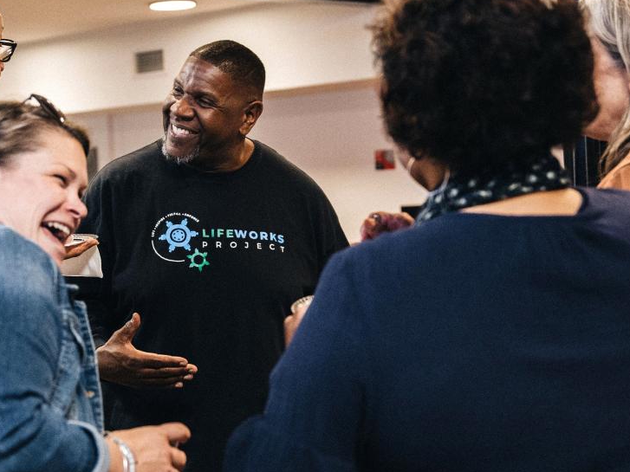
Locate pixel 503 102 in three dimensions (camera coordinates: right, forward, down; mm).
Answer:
(202, 1345, -143)

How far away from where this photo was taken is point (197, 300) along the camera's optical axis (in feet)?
9.33

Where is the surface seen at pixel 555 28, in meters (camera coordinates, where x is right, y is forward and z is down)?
(0.26, 1.37, -0.23)

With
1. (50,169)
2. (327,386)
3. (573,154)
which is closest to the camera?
(327,386)

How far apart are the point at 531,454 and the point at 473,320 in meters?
0.16

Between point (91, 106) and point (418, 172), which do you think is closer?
point (418, 172)

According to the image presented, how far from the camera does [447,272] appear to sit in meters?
1.30

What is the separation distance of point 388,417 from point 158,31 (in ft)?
27.2

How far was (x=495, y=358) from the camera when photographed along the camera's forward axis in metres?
1.29

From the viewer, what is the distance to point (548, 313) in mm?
1319

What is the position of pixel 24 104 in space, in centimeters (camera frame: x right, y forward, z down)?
(-39, 167, -18)

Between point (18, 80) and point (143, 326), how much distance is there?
8229mm

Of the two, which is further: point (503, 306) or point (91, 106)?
point (91, 106)

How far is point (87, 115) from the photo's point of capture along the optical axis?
34.3ft

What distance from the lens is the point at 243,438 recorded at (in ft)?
4.47

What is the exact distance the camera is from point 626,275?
1371 millimetres

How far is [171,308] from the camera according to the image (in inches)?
112

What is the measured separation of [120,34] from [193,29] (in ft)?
2.79

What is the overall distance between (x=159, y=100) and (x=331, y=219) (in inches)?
250

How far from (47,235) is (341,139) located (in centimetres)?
719

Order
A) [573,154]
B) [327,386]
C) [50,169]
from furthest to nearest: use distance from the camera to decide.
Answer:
[573,154], [50,169], [327,386]

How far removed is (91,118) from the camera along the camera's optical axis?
10532 mm
